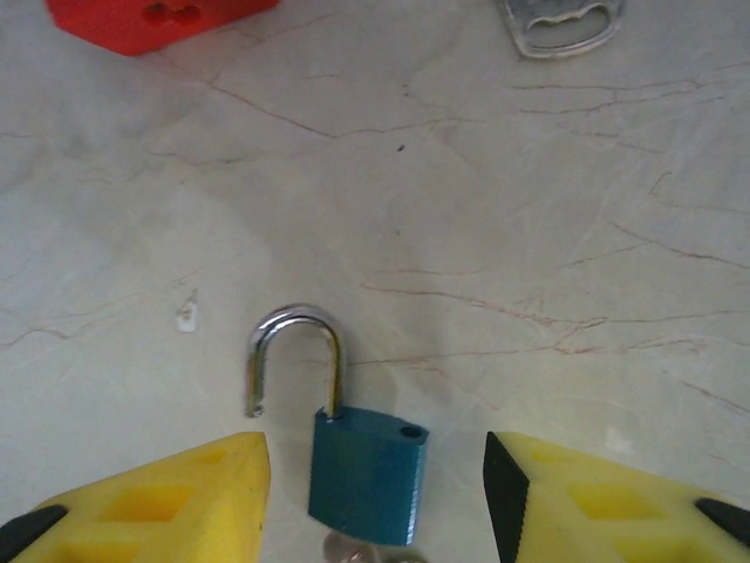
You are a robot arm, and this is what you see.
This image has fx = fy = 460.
**If you stuck a marker halfway between the red padlock at (123, 26) and the small teal padlock at (368, 452), which side of the marker would the small teal padlock at (368, 452) be on, left or right?**
right

**If a robot asked for the rightmost of the small teal padlock at (368, 452) and the red padlock at (123, 26) picked the small teal padlock at (368, 452), did it make a mistake?**
no

